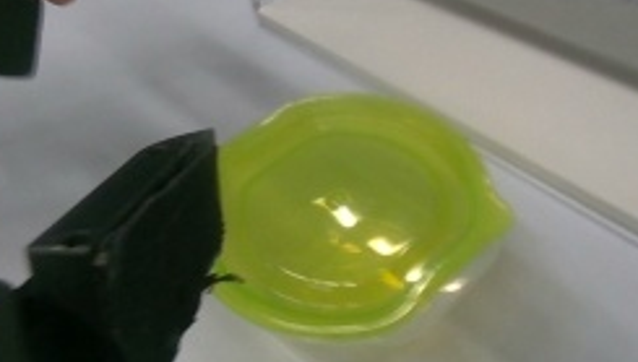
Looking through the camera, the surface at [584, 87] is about 28.5 cm away.
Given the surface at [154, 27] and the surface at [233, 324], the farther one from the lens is the surface at [154, 27].
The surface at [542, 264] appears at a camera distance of 23.6 cm.
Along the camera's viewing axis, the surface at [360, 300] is 17.3 cm out.
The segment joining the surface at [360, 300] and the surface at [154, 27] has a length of 30.3 cm.
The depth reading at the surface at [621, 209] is 23.2 cm.
